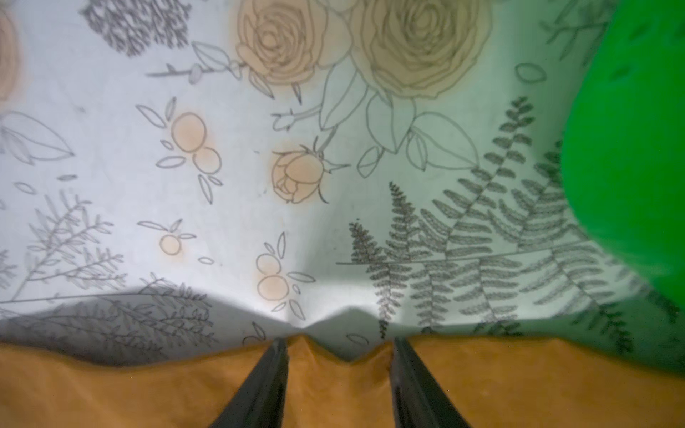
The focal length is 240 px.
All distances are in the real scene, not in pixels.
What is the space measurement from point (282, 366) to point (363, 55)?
0.333 feet

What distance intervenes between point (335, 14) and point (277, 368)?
4.12 inches

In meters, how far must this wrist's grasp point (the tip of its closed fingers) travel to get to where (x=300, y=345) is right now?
0.017

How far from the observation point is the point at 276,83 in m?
0.076

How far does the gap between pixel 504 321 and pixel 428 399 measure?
0.052 meters

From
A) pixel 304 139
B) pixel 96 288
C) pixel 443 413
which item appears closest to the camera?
pixel 443 413

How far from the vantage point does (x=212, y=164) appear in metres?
0.085

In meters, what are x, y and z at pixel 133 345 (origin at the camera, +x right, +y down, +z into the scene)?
(-0.095, 0.057, 0.111)

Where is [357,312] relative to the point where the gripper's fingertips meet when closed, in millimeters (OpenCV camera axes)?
(7, -13, 3)

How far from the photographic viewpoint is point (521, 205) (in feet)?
0.269

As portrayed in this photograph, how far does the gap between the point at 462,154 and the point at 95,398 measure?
0.180 m

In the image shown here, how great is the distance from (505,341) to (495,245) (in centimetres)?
3.9

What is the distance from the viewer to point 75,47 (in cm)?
7.7

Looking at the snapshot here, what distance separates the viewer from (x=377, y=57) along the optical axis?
0.073 meters

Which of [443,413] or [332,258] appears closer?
[443,413]

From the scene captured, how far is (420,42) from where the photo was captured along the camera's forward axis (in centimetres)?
7.1

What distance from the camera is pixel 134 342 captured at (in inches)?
4.33

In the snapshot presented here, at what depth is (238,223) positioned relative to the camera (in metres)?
0.090

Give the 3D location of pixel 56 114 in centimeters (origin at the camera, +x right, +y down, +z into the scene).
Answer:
(-9.8, -3.2, 8.3)

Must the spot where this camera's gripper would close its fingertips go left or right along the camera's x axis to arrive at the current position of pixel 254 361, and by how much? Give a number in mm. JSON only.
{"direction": "left", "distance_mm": 37}

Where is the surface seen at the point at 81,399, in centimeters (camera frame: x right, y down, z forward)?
(-11.7, 7.9, 10.9)

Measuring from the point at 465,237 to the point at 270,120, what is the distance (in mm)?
78

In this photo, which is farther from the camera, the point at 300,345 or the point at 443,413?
the point at 300,345

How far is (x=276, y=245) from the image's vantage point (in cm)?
9.2

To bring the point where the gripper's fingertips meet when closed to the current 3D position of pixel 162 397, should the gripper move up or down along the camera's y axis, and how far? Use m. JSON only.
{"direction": "down", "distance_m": 0.025}

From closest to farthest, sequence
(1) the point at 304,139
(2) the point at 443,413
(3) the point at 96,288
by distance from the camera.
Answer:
1. (2) the point at 443,413
2. (1) the point at 304,139
3. (3) the point at 96,288
